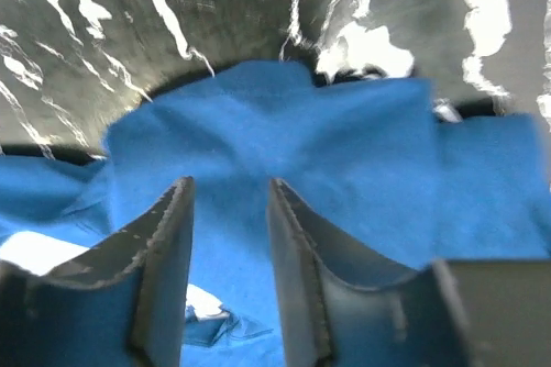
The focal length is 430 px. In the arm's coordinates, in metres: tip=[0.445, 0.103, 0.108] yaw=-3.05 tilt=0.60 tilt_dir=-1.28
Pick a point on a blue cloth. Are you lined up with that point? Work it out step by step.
Blue cloth: at (423, 189)
Spot straight below the gripper: (248, 135)
Offset right in the image ≈ 0.081 m
Offset up in the image ≈ -0.021 m
Image right, in the arm's axes = (cos(yaw), sin(yaw)) = (cos(-3.05), sin(-3.05)) = (-0.996, -0.091)
Image up, in the arm's axes = (-sin(yaw), cos(yaw)) = (0.091, -0.996)
Move = offset right · image right + offset up · image up = 0.081 · (-0.996, -0.091) + (-0.021) · (0.091, -0.996) = (-0.083, 0.014) m
Goal = tip + move = (0.445, 0.103) + (-0.083, 0.014) = (0.362, 0.117) m
Length of the move = √((-0.083)² + 0.014²) = 0.084 m
Lined up (within 0.02 m)? 0.084 ≥ 0.02, so no
